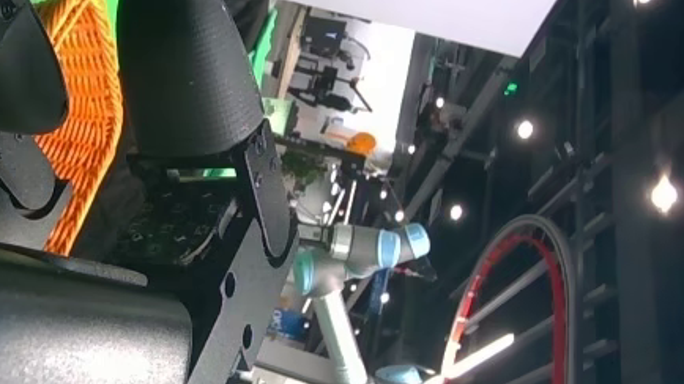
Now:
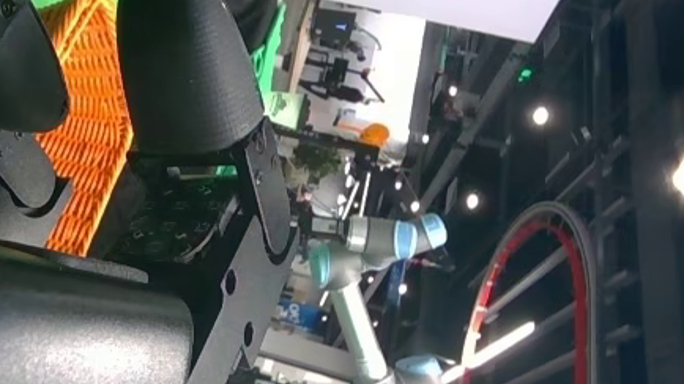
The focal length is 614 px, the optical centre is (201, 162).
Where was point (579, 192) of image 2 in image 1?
[561, 207]
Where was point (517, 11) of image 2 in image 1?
[505, 27]
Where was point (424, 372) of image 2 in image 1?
[404, 381]
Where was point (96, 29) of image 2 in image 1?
[85, 27]
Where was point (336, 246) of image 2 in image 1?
[320, 253]
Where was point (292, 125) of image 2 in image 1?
[280, 131]
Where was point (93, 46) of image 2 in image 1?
[82, 45]
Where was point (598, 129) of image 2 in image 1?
[580, 145]
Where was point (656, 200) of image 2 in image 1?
[635, 217]
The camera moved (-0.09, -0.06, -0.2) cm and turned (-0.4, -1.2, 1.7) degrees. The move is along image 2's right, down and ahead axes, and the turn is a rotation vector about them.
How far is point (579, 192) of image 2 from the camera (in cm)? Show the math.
Match in image 1: (561, 207)
Lens distortion: small
Corrected for the turn = (561, 207) rotated by (0.4, 1.2, -1.7) degrees = (579, 192)
Disparity in x = 579 - 579 = 0 px, too small to triangulate
Estimated depth ~ 433.6 cm
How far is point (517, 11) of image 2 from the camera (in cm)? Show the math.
Match in image 1: (505, 27)
Lens distortion: small
Corrected for the turn = (505, 27) rotated by (0.4, 1.2, -1.7) degrees = (517, 12)
Disparity in y = 12 - 11 = 1 px, too small to triangulate
Estimated depth ~ 238.0 cm
